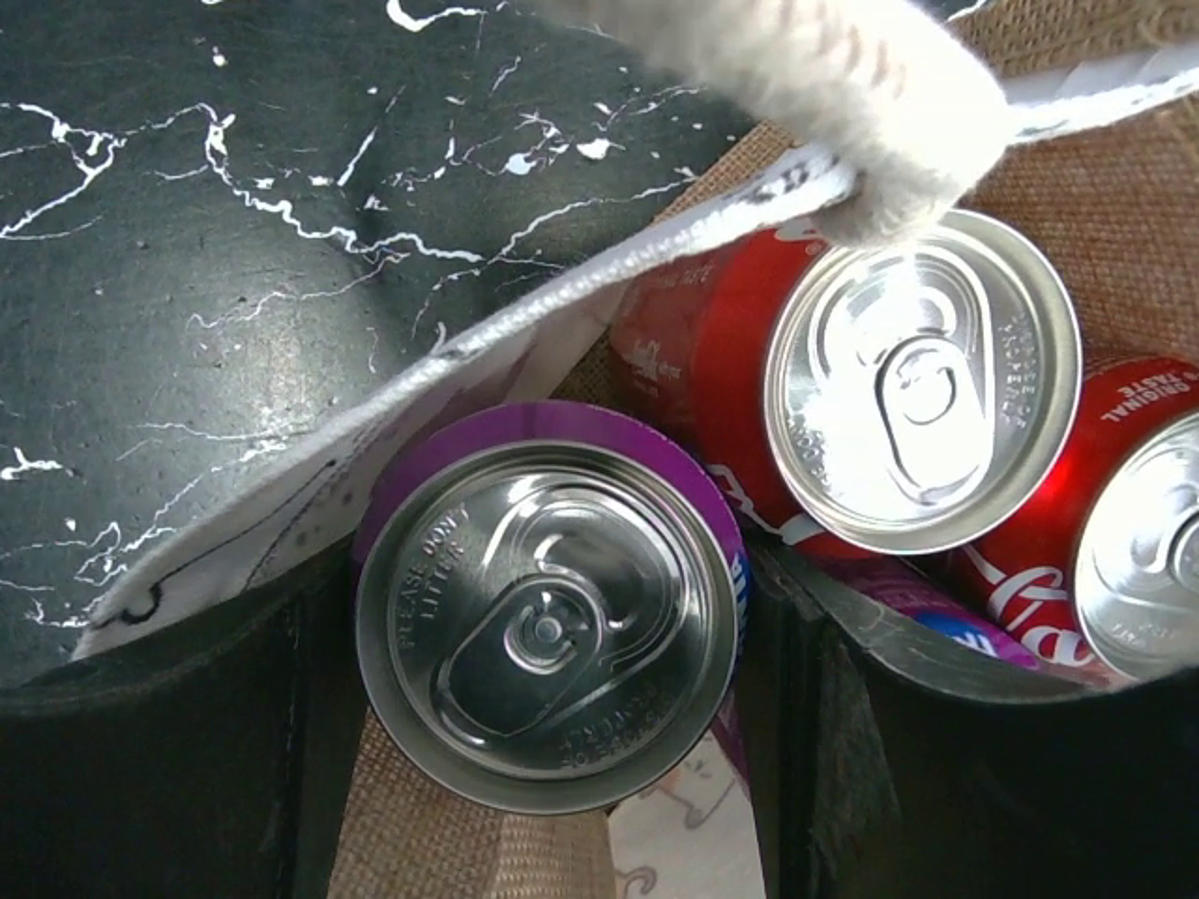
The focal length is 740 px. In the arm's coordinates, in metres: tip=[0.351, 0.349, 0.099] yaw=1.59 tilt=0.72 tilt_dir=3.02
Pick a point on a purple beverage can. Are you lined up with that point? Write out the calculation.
Purple beverage can: pixel (551, 557)
Spot straight below the gripper: (560, 539)
Offset right in the image: about -0.006 m
Offset up in the image: about 0.011 m (as if seen from straight overhead; perspective puts the point's pixel below the landing spot)
Image right, in the arm's axes = (cos(yaw), sin(yaw)) = (cos(1.59), sin(1.59)) = (-0.019, 1.000)
Image up, in the arm's axes = (-sin(yaw), cos(yaw)) = (-1.000, -0.019)
Move = offset right * image right + offset up * image up = -0.006 * (-0.019, 1.000) + 0.011 * (-1.000, -0.019) = (-0.011, -0.006) m
New position = tip + move = (0.351, 0.349) + (-0.011, -0.006) = (0.340, 0.343) m
Length of the move = sqrt((-0.011)^2 + (-0.006)^2) = 0.013 m
Lined up (within 0.02 m)? 0.013 < 0.02, so yes
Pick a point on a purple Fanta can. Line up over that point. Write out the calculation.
Purple Fanta can: pixel (885, 579)
Spot straight below the gripper: (560, 539)
Offset right in the image: about 0.059 m
Offset up in the image: about -0.004 m
Image right, in the arm's axes = (cos(yaw), sin(yaw)) = (cos(1.59), sin(1.59)) = (-0.019, 1.000)
Image up, in the arm's axes = (-sin(yaw), cos(yaw)) = (-1.000, -0.019)
Move = offset right * image right + offset up * image up = 0.059 * (-0.019, 1.000) + (-0.004) * (-1.000, -0.019) = (0.003, 0.059) m
New position = tip + move = (0.351, 0.349) + (0.003, 0.059) = (0.354, 0.408) m
Length of the move = sqrt(0.003^2 + 0.059^2) = 0.059 m
Lined up before the move (within 0.02 m)? 0.059 >= 0.02, so no
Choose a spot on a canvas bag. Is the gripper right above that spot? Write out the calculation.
Canvas bag: pixel (1126, 191)
Spot straight below the gripper: (560, 539)
Offset right in the image: about 0.088 m
Offset up in the image: about 0.064 m
Image right, in the arm's axes = (cos(yaw), sin(yaw)) = (cos(1.59), sin(1.59)) = (-0.019, 1.000)
Image up, in the arm's axes = (-sin(yaw), cos(yaw)) = (-1.000, -0.019)
Move = offset right * image right + offset up * image up = 0.088 * (-0.019, 1.000) + 0.064 * (-1.000, -0.019) = (-0.066, 0.087) m
New position = tip + move = (0.351, 0.349) + (-0.066, 0.087) = (0.285, 0.436) m
Length of the move = sqrt((-0.066)^2 + 0.087^2) = 0.109 m
Lined up (within 0.02 m)? 0.109 >= 0.02, so no
